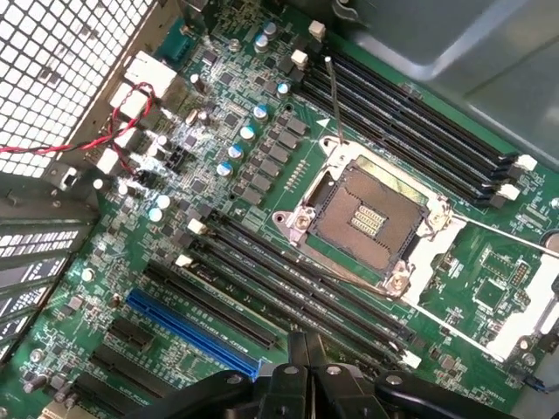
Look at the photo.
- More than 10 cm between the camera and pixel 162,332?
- yes
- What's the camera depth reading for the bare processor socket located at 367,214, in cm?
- 21.7 cm
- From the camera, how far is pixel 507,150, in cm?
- 21.9 cm
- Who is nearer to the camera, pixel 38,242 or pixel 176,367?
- pixel 38,242
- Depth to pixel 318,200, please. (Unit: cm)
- 21.7 cm
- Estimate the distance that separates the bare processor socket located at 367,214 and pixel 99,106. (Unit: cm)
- 16.7 cm
